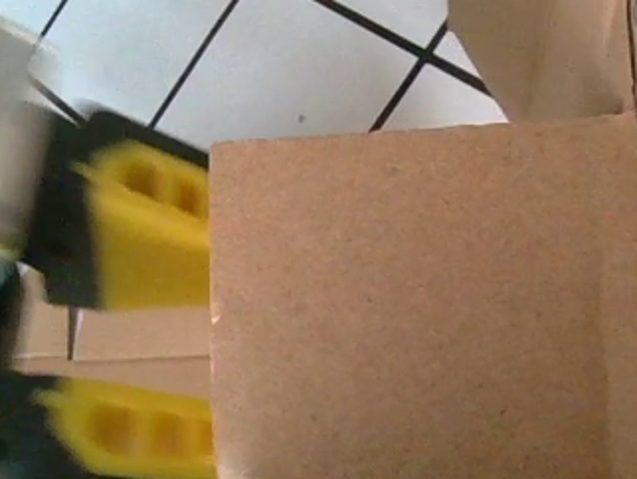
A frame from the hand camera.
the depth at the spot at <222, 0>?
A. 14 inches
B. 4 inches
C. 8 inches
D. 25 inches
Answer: A
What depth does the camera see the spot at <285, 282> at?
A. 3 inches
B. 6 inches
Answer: A
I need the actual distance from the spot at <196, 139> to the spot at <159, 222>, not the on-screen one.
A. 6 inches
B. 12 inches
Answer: A
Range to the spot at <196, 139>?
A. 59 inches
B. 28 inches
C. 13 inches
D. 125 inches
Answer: C
